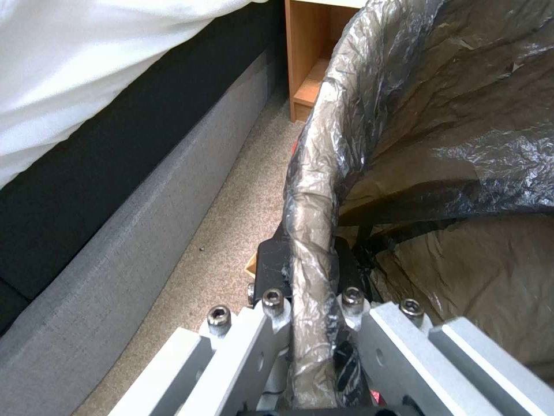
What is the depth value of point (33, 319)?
~0.404 meters.
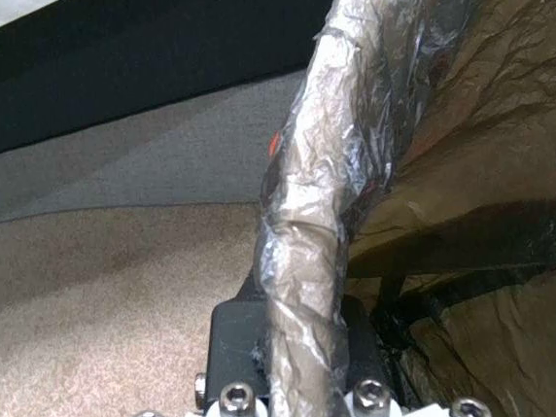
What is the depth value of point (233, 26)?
~0.559 meters.
